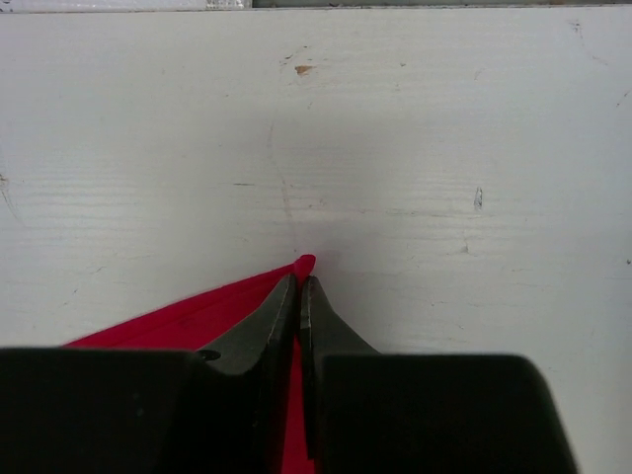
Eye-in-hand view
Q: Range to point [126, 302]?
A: About 160 mm.
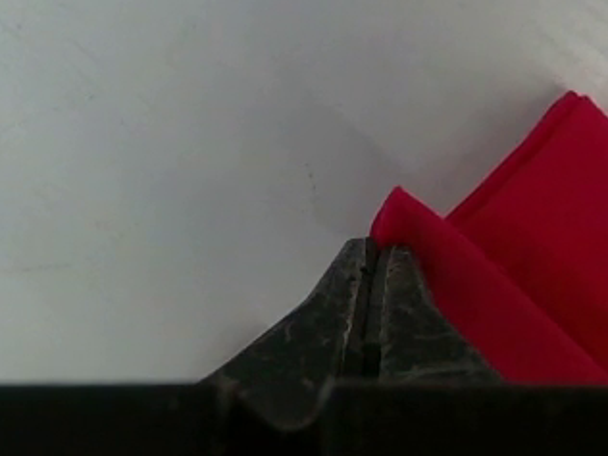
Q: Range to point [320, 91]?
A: About 183 mm.
